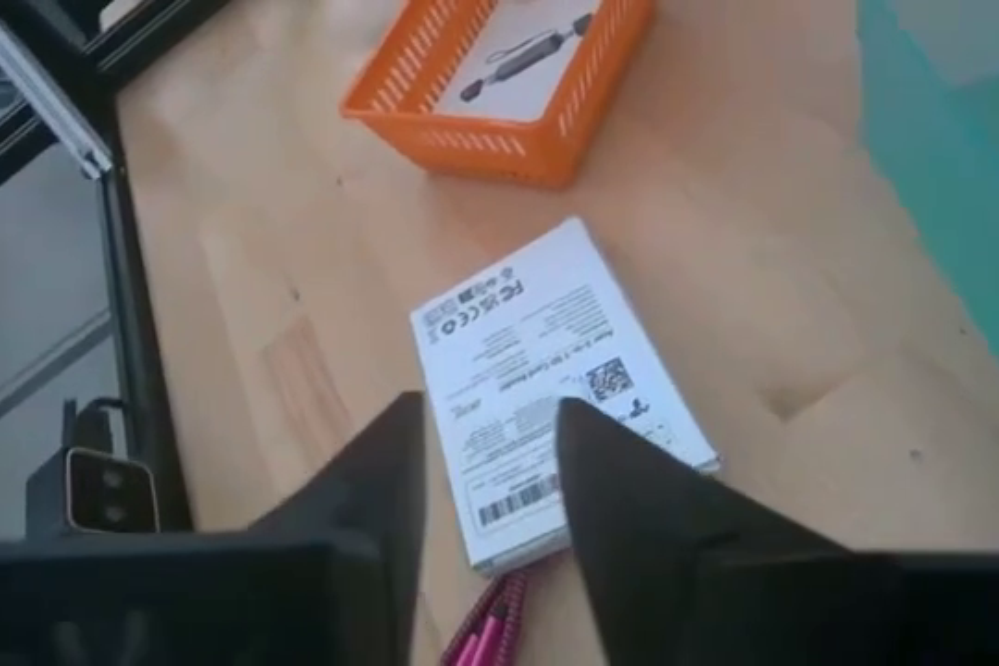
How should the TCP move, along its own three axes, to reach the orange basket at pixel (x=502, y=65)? 14 millimetres to the right, 75 millimetres up and 241 millimetres forward
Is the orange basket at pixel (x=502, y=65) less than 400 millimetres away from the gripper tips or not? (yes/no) yes
